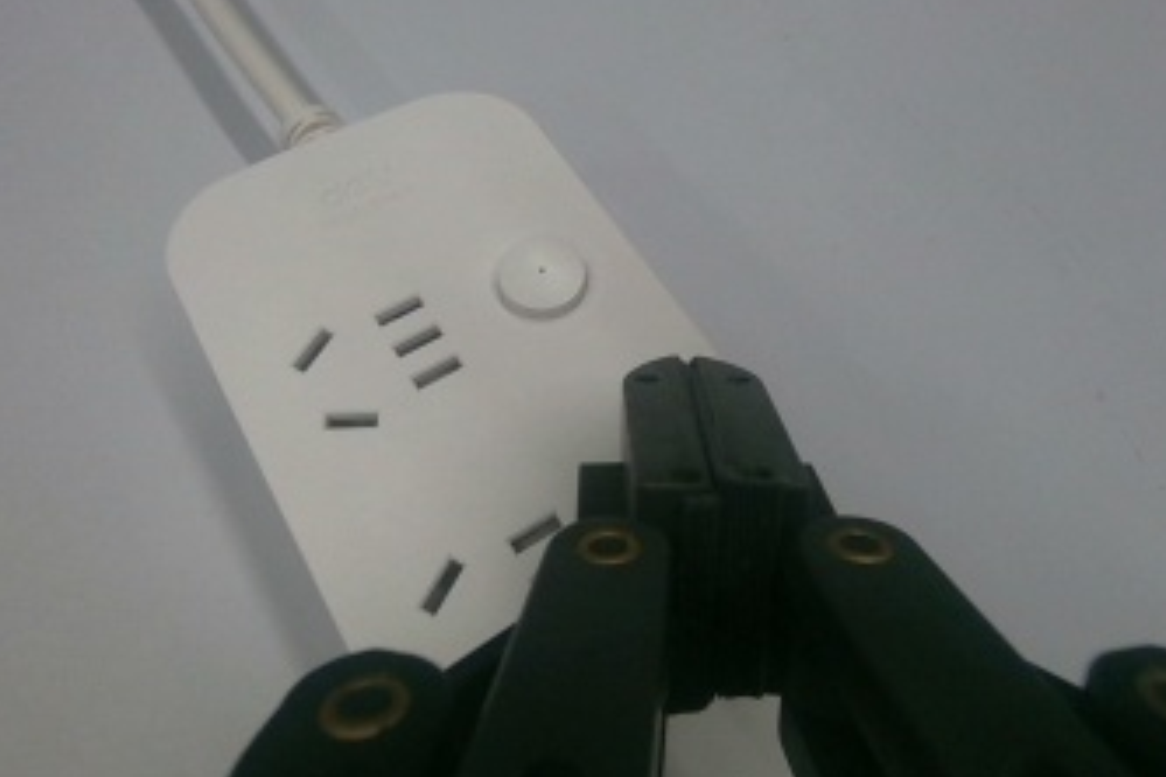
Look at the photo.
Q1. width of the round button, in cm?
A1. 1.5 cm

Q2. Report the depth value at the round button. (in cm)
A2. 12.2 cm

